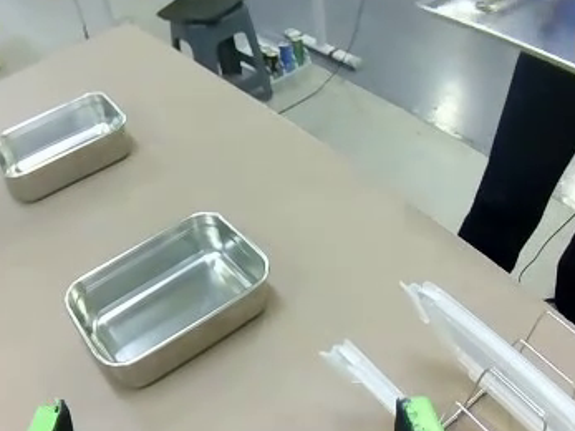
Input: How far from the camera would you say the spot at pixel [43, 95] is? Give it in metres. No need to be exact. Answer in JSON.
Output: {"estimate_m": 0.97}
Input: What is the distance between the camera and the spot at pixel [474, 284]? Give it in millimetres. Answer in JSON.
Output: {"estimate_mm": 593}
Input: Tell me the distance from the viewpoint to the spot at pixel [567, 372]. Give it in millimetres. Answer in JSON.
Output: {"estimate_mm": 507}
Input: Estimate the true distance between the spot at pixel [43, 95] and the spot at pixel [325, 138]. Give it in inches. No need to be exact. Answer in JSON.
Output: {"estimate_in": 57}
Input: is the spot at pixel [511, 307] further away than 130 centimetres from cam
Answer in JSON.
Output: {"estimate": false}
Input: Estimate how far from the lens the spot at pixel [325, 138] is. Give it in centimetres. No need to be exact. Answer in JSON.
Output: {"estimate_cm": 230}
